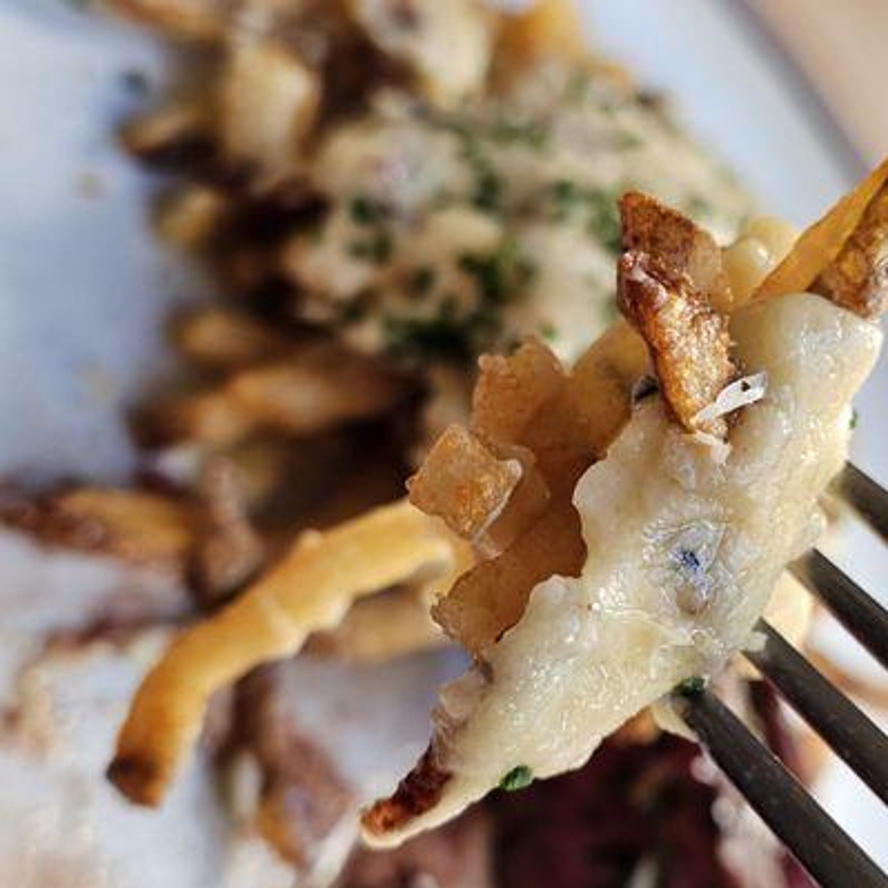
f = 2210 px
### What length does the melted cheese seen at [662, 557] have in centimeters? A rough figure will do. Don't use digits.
five centimetres

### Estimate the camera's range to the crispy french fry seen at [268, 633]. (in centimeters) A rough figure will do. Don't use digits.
twenty-one centimetres

